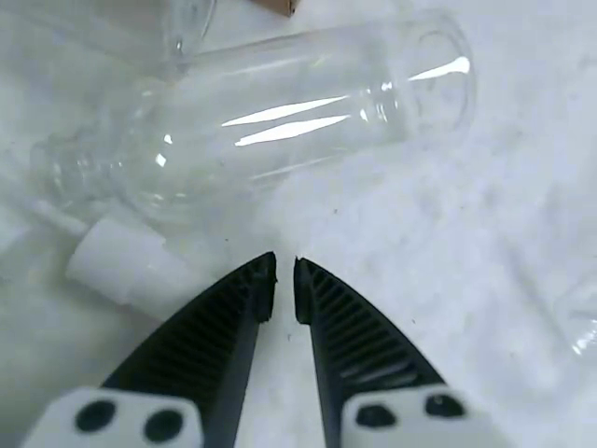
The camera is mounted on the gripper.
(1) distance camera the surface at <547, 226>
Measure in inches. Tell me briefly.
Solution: I'd say 6.5 inches.
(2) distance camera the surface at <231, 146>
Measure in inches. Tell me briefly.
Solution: I'd say 5.9 inches.
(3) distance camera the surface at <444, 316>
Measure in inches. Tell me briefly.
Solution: I'd say 6.1 inches.
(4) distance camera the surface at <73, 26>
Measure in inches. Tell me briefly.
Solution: I'd say 5.7 inches.
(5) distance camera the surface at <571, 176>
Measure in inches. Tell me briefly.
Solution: I'd say 6.7 inches.
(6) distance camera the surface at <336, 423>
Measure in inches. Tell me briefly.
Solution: I'd say 3.2 inches.
